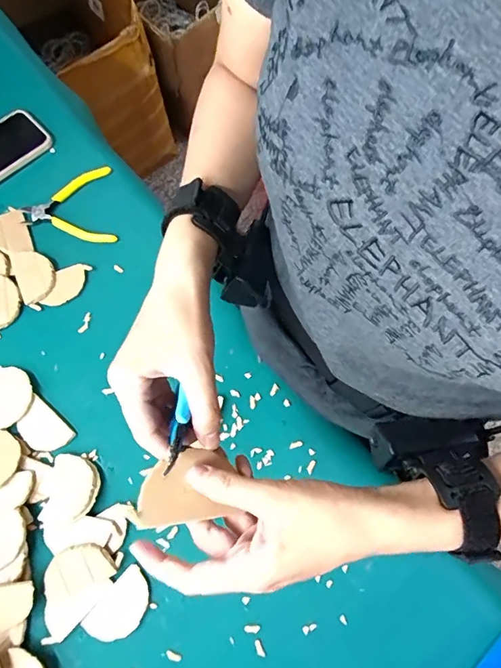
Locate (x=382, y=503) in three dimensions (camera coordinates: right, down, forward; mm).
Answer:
(77, 98, 253)

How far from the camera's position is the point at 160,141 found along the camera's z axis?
134.3 cm

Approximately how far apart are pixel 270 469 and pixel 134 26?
3.492 feet

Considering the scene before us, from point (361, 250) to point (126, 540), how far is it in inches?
15.65

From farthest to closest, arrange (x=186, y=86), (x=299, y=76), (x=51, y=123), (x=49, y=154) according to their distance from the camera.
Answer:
(x=186, y=86), (x=51, y=123), (x=49, y=154), (x=299, y=76)

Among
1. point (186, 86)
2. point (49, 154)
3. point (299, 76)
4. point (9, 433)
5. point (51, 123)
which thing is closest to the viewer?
point (299, 76)

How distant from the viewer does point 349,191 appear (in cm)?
19.8

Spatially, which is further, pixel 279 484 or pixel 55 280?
pixel 55 280

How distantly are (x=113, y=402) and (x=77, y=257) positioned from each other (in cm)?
18.9

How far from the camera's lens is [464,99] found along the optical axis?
151 mm

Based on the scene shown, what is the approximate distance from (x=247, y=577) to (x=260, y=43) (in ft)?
1.071

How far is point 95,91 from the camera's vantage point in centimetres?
101.9

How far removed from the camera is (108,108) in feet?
3.575

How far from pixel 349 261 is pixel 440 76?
8.8 cm

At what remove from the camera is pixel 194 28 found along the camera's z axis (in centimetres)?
114.4

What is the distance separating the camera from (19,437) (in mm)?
481

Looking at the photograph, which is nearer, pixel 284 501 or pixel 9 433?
pixel 284 501

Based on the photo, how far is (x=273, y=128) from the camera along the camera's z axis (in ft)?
0.691

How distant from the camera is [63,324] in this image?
1.722ft

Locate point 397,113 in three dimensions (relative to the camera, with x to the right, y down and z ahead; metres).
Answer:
(0.057, -0.086, 0.170)

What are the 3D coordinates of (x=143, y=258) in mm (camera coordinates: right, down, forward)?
(-135, -95, 551)

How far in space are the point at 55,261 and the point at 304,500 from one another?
1.450ft

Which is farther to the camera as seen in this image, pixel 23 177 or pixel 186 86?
pixel 186 86
